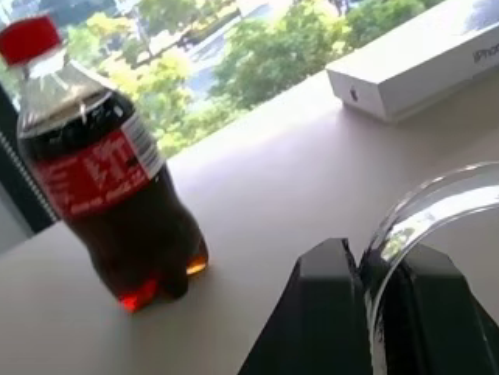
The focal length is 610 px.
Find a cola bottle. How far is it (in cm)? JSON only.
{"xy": [92, 156], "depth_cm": 27.4}
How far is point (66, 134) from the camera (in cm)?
27.0
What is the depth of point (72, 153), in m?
0.271
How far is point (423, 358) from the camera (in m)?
0.067
